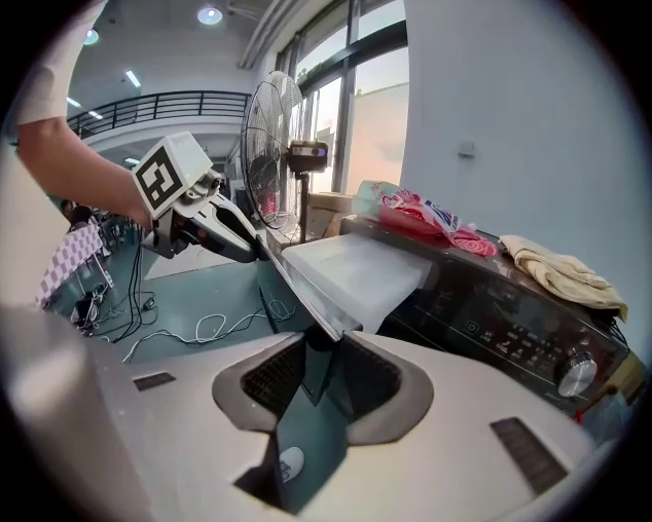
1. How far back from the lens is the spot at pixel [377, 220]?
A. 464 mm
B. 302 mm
B.
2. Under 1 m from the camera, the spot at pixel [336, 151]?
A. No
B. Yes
A.
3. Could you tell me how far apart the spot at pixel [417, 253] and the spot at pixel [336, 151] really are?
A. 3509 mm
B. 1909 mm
B.
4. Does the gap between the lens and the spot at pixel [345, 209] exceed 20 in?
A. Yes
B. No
A.
